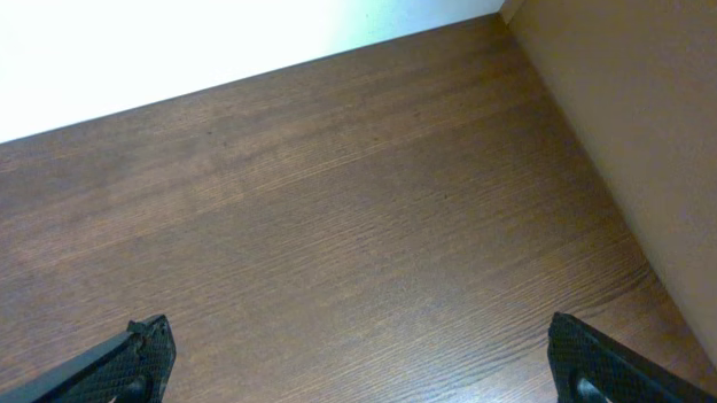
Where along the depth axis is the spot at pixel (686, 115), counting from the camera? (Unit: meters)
0.382 m or so.
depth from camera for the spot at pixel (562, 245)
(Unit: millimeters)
The spot at pixel (562, 245) sits about 453 mm away.
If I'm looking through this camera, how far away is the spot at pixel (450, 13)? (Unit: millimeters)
Approximately 514 mm.
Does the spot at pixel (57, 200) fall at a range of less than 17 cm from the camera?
No.
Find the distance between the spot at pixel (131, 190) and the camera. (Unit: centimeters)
It's 39.9 cm away.
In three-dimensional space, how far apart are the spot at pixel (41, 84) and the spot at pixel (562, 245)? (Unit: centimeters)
Straight line: 58.4 cm.
